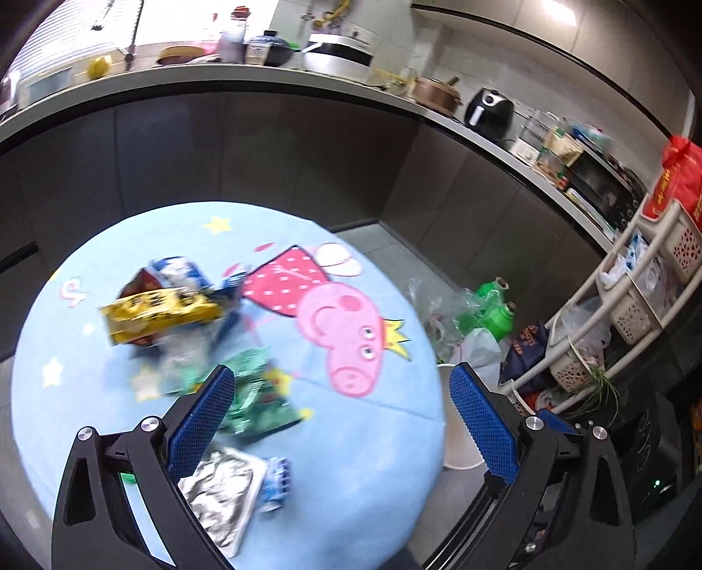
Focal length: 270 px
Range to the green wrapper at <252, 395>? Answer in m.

It's roughly 0.195 m from the lens.

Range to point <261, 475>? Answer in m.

It's roughly 0.175 m from the lens.

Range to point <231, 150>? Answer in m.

It's roughly 0.713 m from the lens.

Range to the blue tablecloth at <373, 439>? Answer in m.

It's roughly 0.237 m from the lens.

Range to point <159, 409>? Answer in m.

It's roughly 0.189 m from the lens.

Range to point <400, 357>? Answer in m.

It's roughly 0.313 m from the lens.

